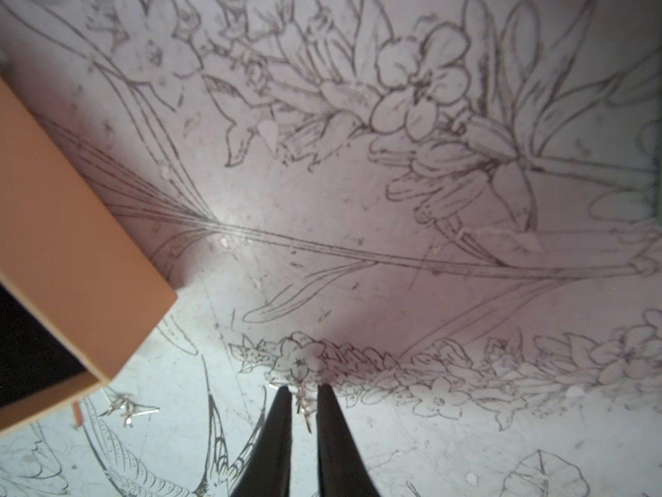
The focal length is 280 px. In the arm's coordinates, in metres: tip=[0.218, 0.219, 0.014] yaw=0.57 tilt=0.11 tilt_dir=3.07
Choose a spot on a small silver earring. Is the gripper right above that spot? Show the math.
Small silver earring: pixel (301, 402)
Going straight down, the gripper lands at: (307, 380)
Error right in the picture ≈ -0.002 m
Error up in the picture ≈ -0.012 m
Picture right, in the arm's axes = (cos(yaw), sin(yaw)) = (cos(0.57), sin(0.57)) = (0.842, 0.540)
Picture up, in the arm's axes = (-sin(yaw), cos(yaw)) = (-0.540, 0.842)
Move = error right × picture right + error up × picture up = -0.002 × (0.842, 0.540) + (-0.012) × (-0.540, 0.842) = (0.005, -0.011) m
Target = tip + move = (0.218, 0.219) + (0.005, -0.011) = (0.223, 0.208) m
Length of the move = √(0.005² + (-0.011)²) = 0.012 m
Lined up (within 0.02 m)? 0.012 < 0.02, so yes
